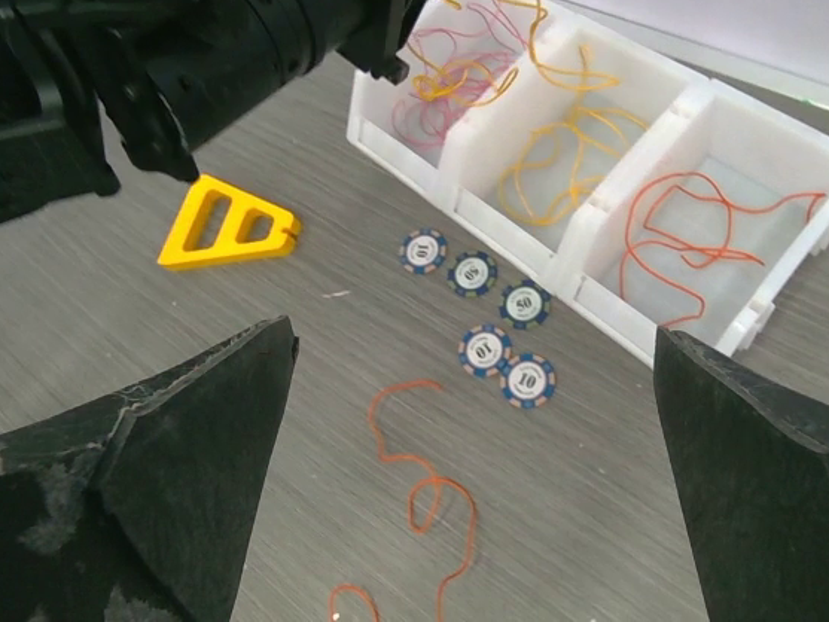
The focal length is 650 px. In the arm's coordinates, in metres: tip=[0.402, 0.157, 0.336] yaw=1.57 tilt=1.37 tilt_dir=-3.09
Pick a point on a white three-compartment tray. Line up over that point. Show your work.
White three-compartment tray: at (713, 134)
Going straight down, the gripper lands at: (585, 509)
Gap right in the image ≈ 0.116 m
Gap up in the image ≈ 0.255 m
Image right, in the arm's axes = (cos(yaw), sin(yaw)) = (cos(1.57), sin(1.57)) = (0.001, 1.000)
Image up, in the arm's axes = (-sin(yaw), cos(yaw)) = (-1.000, 0.001)
Move = gap right × image right + gap up × image up = 0.116 × (0.001, 1.000) + 0.255 × (-1.000, 0.001) = (-0.255, 0.116) m
Target = tip + move = (0.402, 0.157) + (-0.255, 0.116) = (0.147, 0.273) m
Length of the move = √((-0.255)² + 0.116²) = 0.280 m
Lined up before the move (within 0.02 m)? 0.280 ≥ 0.02, so no
